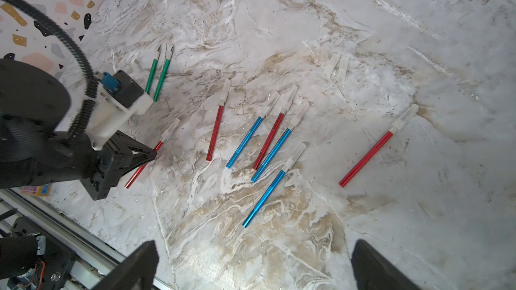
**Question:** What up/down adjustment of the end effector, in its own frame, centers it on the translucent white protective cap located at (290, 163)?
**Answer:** Down 2.9 in

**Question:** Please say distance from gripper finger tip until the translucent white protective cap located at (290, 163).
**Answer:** Around 8.0 in

